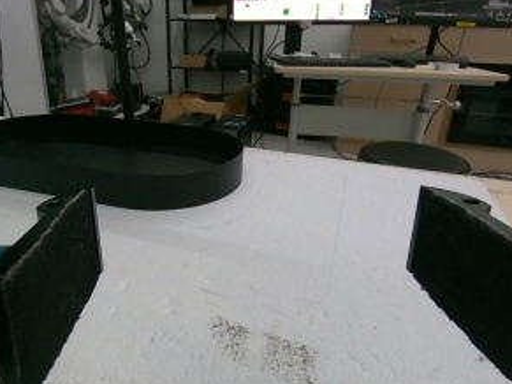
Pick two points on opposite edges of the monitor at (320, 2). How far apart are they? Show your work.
True size ≈ 58.8 cm
Endpoints: (231, 2), (370, 2)
Size in the image = 370 - 231 = 139 px
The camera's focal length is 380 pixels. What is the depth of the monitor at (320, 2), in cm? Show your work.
Distance = focal length × true size / size in the image = 380 × 58.8 / 139 = 160.7 cm
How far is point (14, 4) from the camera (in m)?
2.096
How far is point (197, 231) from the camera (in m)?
0.272
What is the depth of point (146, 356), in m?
0.168
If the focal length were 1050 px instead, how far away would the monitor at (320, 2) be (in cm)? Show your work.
Distance = focal length × true size / size in the image = 1050 × 58.8 / 139 = 444.2 cm
